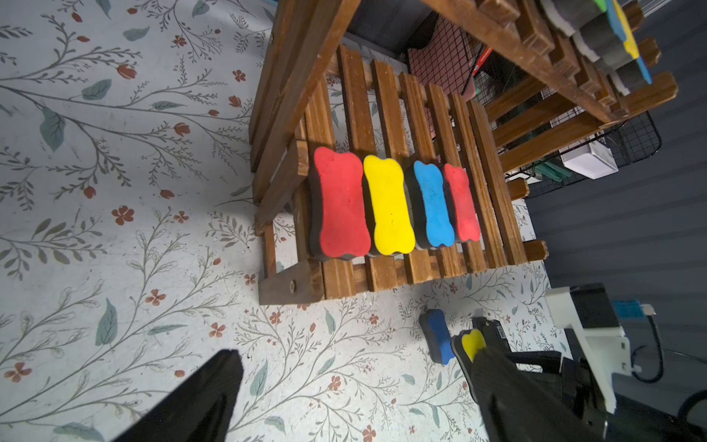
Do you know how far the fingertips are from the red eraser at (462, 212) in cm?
16.7 centimeters.
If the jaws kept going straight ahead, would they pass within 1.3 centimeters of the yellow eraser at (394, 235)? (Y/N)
N.
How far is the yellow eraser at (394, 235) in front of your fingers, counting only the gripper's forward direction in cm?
9.2 centimeters.
